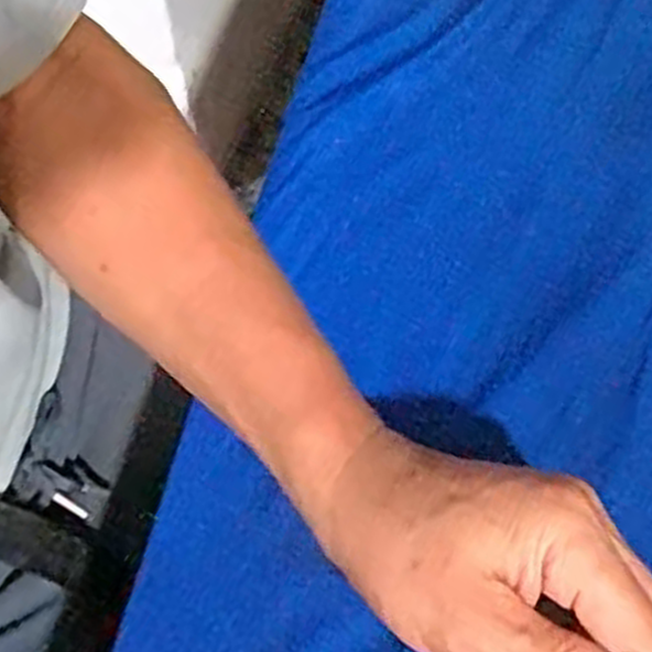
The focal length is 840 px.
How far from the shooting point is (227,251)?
1.109ft

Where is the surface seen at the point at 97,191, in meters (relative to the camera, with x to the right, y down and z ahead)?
(-0.090, -0.055, 0.343)

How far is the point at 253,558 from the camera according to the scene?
0.362 meters

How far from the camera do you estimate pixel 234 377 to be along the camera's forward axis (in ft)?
1.101

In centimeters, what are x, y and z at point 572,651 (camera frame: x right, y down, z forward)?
(7.7, 9.9, 27.2)

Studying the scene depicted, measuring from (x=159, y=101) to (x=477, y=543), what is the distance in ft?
0.713

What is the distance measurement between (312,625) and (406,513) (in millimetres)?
85

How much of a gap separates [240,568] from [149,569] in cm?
3.7

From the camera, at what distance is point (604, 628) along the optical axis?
270 mm

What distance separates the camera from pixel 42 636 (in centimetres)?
44.2

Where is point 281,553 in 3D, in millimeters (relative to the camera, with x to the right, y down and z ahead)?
(-16, 89, 361)

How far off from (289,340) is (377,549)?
8.3cm

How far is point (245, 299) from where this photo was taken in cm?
33.3

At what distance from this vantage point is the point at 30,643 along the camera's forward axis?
439mm

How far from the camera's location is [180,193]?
1.118ft

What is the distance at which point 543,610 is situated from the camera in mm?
282
